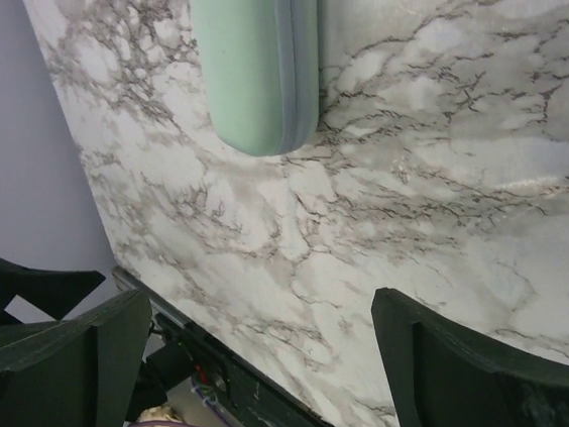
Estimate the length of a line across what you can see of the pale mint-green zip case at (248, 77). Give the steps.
Real size: about 6.6 cm
Edges: (204, 78), (318, 76)
Apparent size = sqrt((318 - 204)^2 + (78 - 76)^2) = 114 px
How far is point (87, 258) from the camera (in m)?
0.77
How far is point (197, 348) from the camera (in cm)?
59.5
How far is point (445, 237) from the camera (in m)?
0.22
